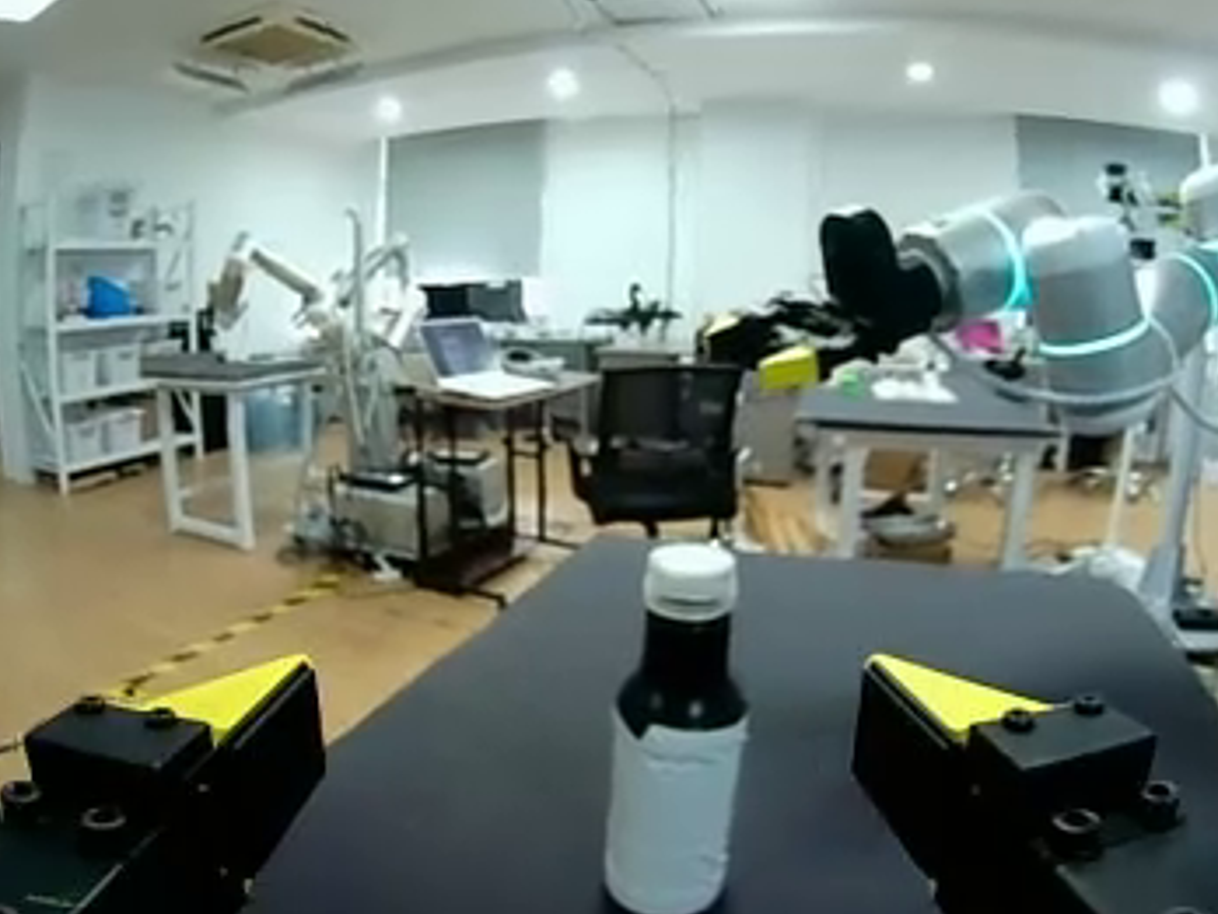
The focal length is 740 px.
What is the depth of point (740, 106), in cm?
447.1
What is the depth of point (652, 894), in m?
0.300
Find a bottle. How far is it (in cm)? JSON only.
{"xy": [677, 712], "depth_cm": 29.8}
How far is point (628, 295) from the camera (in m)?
5.045
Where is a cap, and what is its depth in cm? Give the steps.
Location: (694, 572)
Edges: (645, 583), (736, 583)
Apparent span = 736 - 645 = 91 px
True span ≈ 3.9 cm
Distance = focal length * true span / apparent span = 740 * 3.9 / 91 = 31.7 cm
